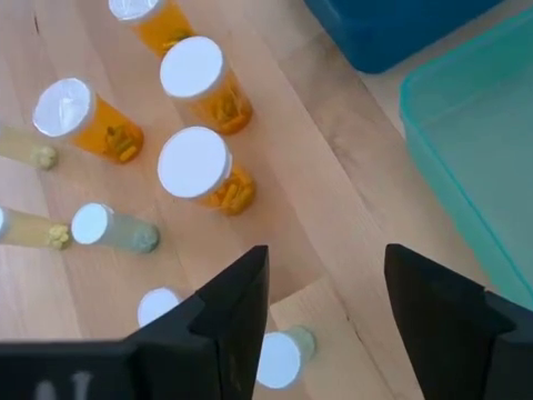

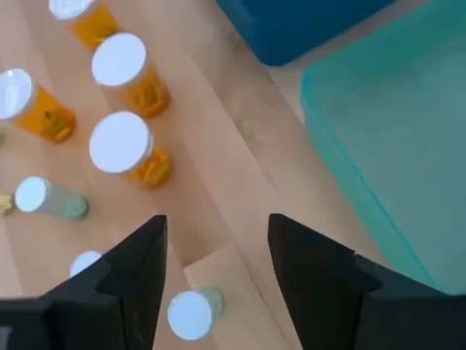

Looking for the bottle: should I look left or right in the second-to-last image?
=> left
